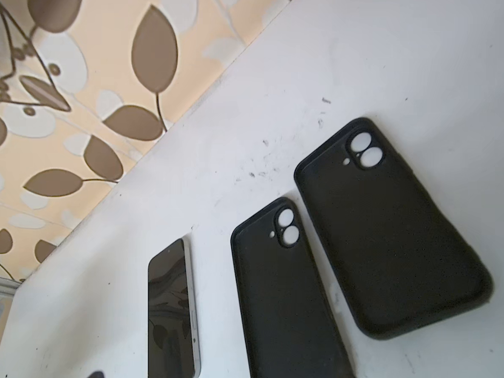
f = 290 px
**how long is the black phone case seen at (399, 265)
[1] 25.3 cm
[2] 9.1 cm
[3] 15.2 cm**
3

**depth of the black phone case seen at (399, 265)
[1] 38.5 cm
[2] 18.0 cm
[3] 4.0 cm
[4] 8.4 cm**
2

